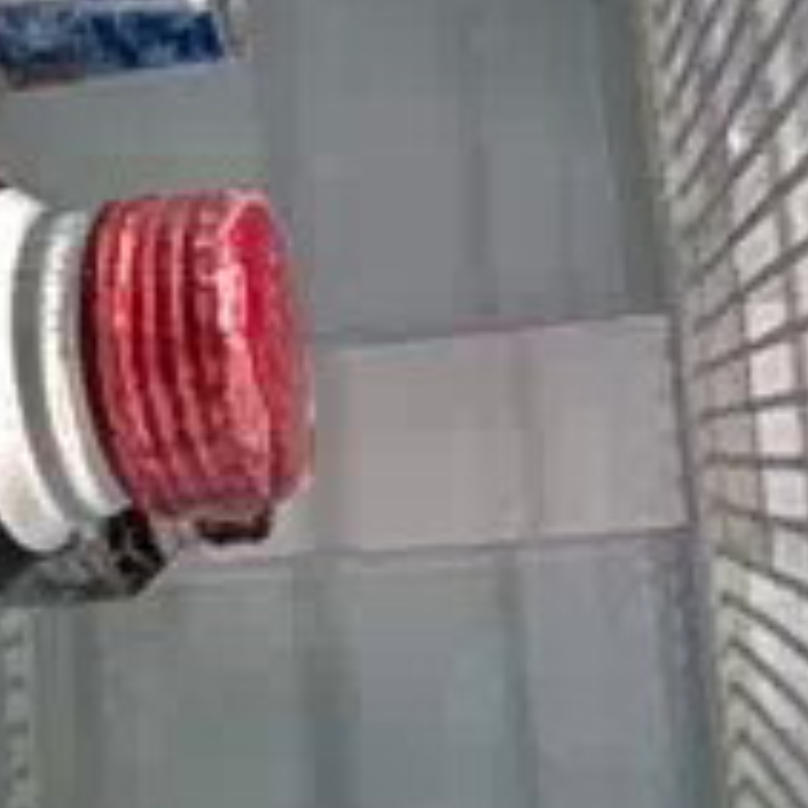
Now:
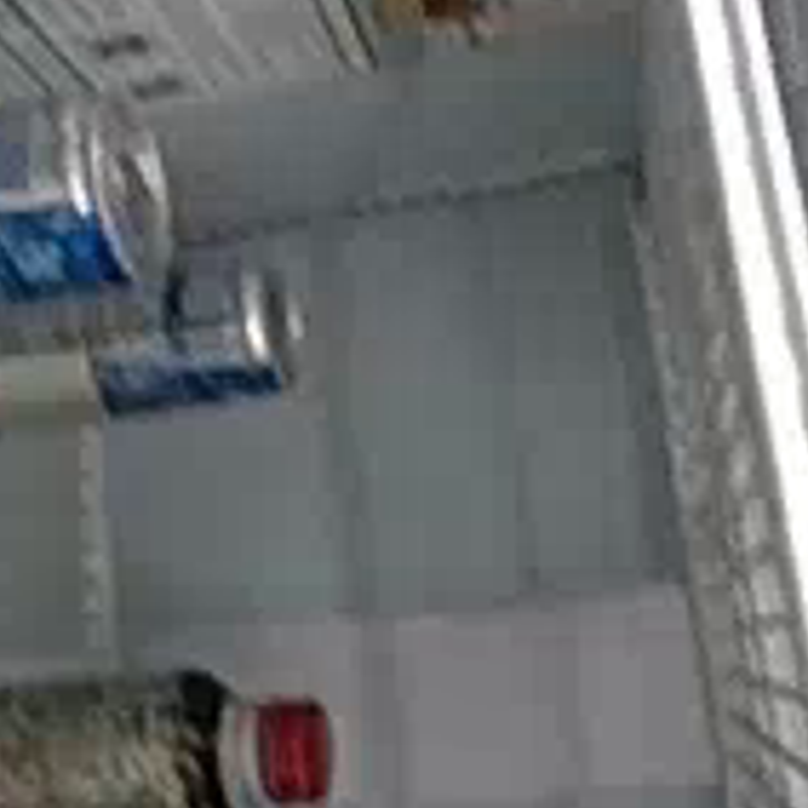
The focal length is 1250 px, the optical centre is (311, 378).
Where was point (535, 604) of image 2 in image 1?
[494, 333]
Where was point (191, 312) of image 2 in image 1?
out of view
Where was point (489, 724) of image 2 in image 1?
[437, 464]
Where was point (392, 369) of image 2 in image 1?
[338, 66]
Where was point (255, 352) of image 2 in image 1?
out of view
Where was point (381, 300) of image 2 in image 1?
out of view
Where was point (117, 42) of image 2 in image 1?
out of view
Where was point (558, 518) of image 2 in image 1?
[521, 240]
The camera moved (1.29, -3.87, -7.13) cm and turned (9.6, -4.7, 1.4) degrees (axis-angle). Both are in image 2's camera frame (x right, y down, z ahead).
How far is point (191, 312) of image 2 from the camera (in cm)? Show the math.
Same point in image 1: out of view, so can't triangulate
Estimated depth: about 44.8 cm
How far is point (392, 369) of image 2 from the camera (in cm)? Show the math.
Same point in image 1: (338, 66)
Lens distortion: small
Without the rotation = (338, 66) rotated by (-9.6, 4.7, -1.4) degrees = (434, 279)
Disparity in y = 279 - 369 = -90 px
Pixels from centre = 279 - 378 = -99 px
Depth = (focal length * move down - pixels from centre * move ahead) / disparity = (1250 * (-3.87) - (-99) * (-7.13)) / (-90) = (-4837.5 - 705.87) / (-90) = -5543.37 / (-90) = 61.6 cm
